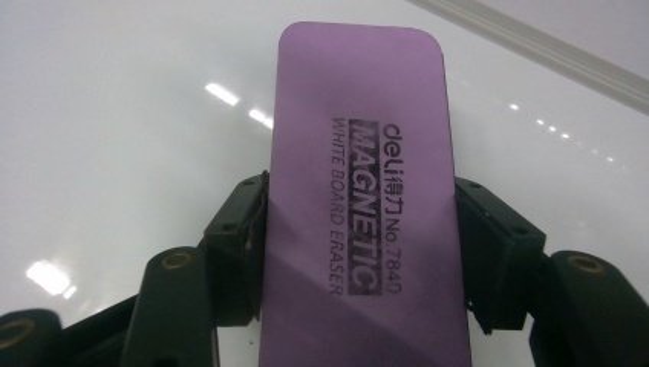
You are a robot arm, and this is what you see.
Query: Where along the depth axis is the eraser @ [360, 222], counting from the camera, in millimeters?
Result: Approx. 77 millimeters
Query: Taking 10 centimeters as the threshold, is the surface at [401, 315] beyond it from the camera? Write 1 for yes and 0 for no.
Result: 0
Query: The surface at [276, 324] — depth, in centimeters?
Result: Approx. 7.1 centimeters
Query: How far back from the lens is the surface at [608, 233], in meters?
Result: Approx. 0.135 meters
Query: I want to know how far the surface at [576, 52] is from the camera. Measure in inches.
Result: Approx. 6.5 inches
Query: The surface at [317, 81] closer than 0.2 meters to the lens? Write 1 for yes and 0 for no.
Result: 1
